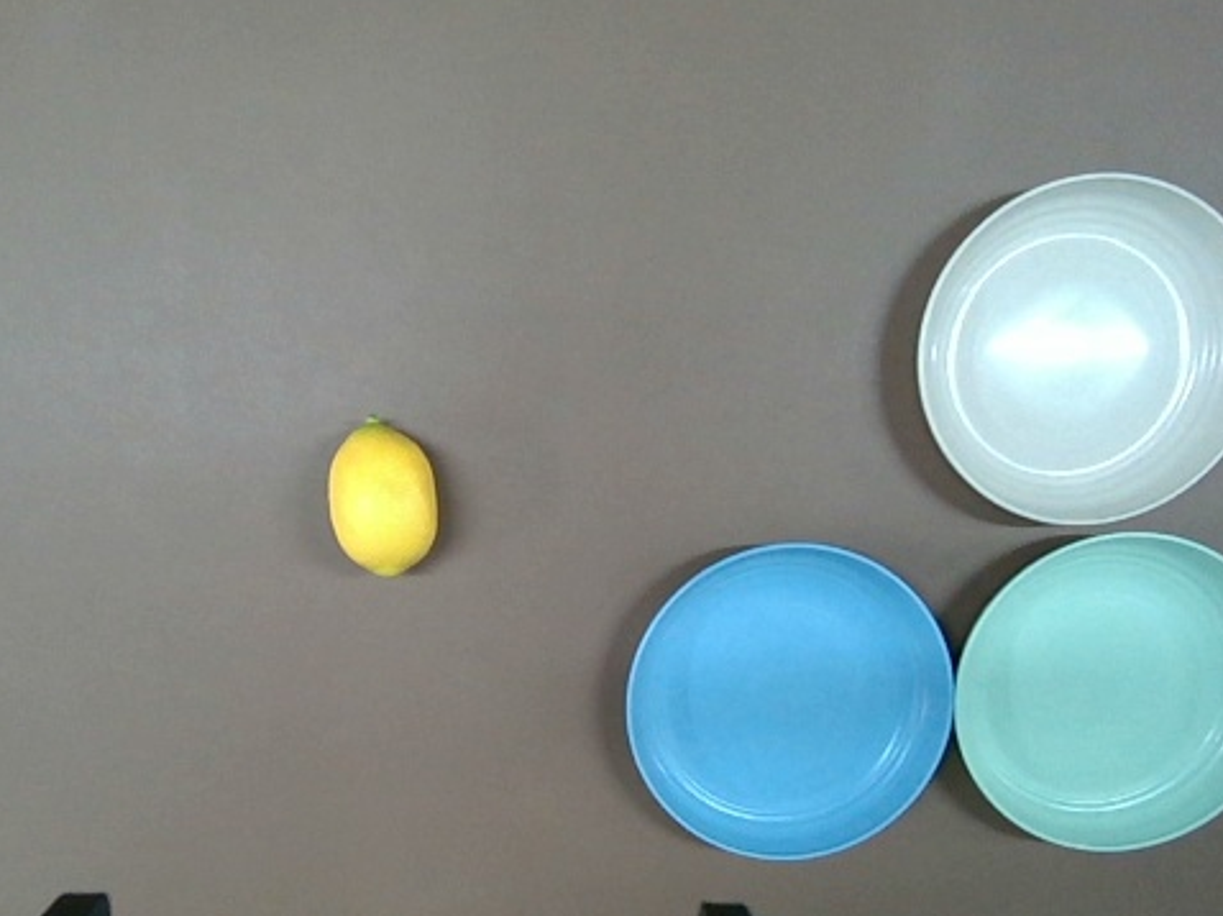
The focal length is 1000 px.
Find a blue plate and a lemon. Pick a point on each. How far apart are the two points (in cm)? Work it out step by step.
Blue plate: at (794, 679), depth ≈ 61.7 cm
Lemon: at (385, 489), depth ≈ 55.4 cm
Gap in the image plane ≈ 27.4 cm
Depth gap = 61.7 - 55.4 = 6.3 cm
Total distance = √(gap in the image plane² + depth gap²) = √(27.4² + 6.3²) = 28.1 cm
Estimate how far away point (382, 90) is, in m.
0.581
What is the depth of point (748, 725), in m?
0.623
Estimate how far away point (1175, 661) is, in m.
0.606
